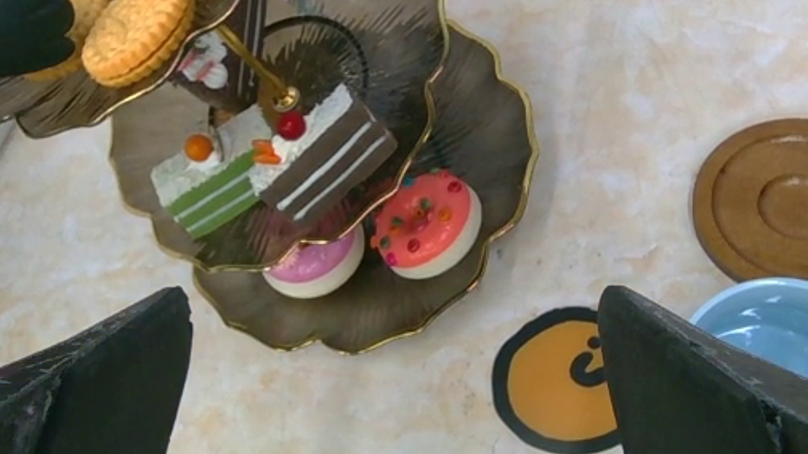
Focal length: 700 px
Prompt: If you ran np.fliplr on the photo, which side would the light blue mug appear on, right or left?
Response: Left.

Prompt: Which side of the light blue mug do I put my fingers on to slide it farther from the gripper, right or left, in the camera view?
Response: Left.

